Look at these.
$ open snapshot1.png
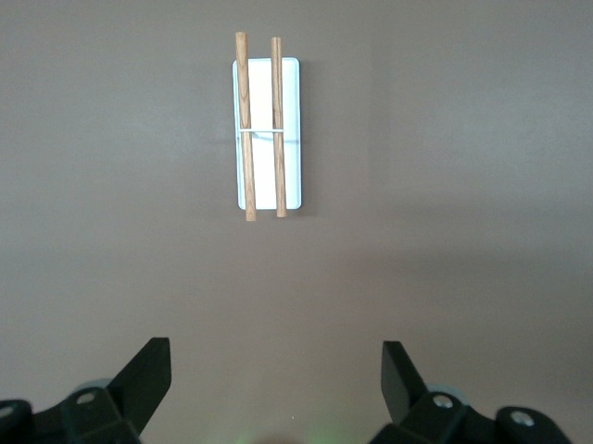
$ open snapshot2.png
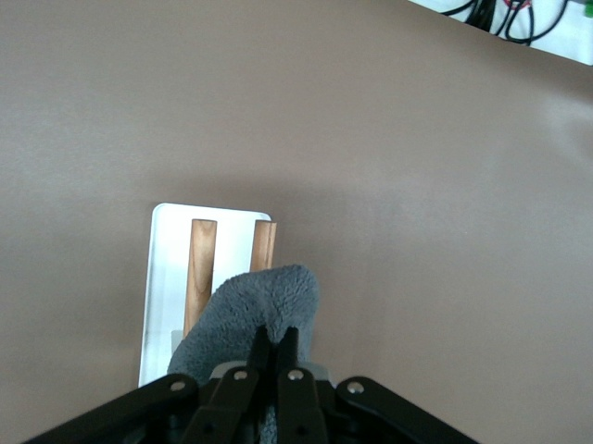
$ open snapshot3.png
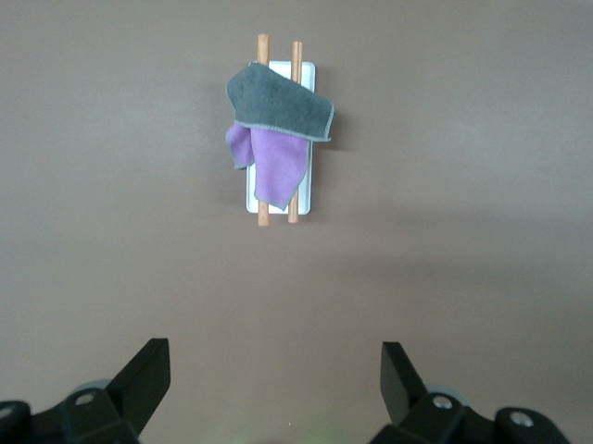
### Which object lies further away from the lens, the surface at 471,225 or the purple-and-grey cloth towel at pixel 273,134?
The surface at 471,225

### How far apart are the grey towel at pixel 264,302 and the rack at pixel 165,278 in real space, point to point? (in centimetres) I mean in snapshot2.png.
19.8 centimetres

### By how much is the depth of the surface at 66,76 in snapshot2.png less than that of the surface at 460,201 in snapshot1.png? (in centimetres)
31.1 centimetres

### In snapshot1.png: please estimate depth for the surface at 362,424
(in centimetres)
67.3 centimetres

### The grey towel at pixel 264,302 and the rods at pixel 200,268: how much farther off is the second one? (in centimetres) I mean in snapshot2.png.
5.5 centimetres

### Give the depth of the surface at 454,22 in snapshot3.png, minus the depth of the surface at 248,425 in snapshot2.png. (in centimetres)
45.3 centimetres

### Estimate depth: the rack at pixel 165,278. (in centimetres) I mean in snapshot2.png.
32.3 centimetres

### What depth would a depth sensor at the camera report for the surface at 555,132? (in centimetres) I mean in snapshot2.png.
45.4 centimetres

